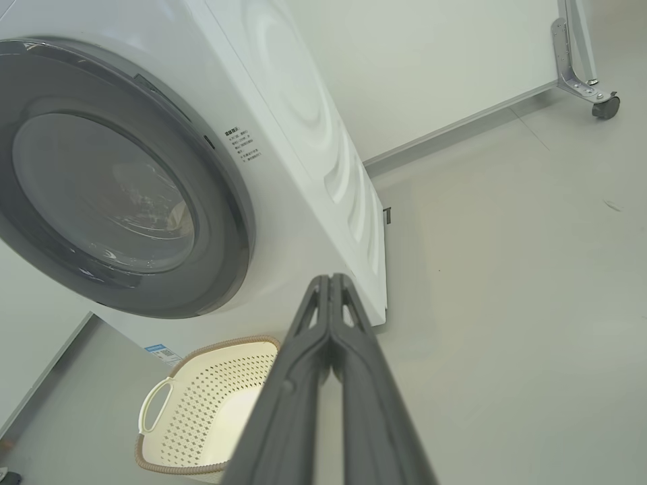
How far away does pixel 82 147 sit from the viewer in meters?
0.515

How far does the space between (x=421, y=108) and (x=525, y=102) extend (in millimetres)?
363

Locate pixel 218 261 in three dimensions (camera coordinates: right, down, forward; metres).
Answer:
(-0.161, 0.028, 0.523)

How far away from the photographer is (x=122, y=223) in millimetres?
645

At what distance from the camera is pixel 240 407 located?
0.706 metres

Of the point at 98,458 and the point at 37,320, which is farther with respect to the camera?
the point at 37,320

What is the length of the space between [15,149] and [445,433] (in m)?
0.763

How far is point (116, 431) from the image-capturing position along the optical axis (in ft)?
2.933

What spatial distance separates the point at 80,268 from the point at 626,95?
1.335m

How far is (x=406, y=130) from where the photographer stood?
41.68 inches

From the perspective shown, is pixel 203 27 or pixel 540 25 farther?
pixel 540 25

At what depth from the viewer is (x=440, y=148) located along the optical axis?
1111 mm

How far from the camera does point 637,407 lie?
384 millimetres

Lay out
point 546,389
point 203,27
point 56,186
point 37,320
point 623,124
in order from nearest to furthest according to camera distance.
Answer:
point 203,27, point 546,389, point 56,186, point 623,124, point 37,320

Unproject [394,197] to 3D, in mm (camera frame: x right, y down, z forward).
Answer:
(222, -143, 1034)

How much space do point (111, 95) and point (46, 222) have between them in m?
0.330

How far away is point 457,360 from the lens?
0.547 m

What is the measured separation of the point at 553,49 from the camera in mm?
891

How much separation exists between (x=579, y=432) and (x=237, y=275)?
50.7 centimetres

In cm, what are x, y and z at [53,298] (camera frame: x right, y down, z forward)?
(-106.4, 22.2, 132.7)

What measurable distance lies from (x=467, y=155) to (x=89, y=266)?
99.4 centimetres

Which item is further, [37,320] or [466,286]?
[37,320]

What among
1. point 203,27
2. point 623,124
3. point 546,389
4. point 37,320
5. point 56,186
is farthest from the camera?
point 37,320
